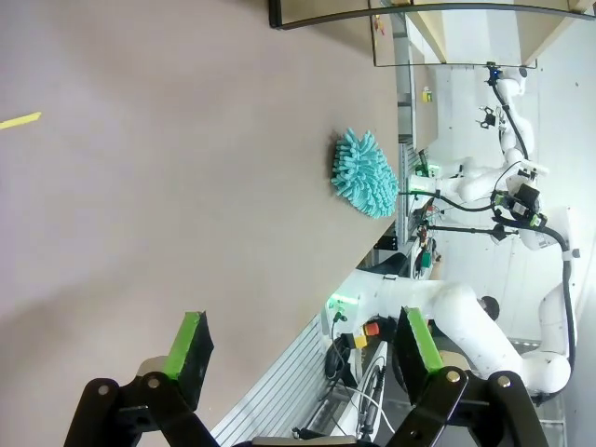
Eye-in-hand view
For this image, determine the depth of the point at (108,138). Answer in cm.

20.0 cm

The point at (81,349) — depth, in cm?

19.0 cm

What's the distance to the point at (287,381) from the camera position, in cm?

73.7 cm

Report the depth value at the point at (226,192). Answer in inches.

12.4 in

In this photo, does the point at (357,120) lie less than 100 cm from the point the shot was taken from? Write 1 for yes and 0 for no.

1

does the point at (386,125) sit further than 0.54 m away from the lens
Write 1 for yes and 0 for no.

1

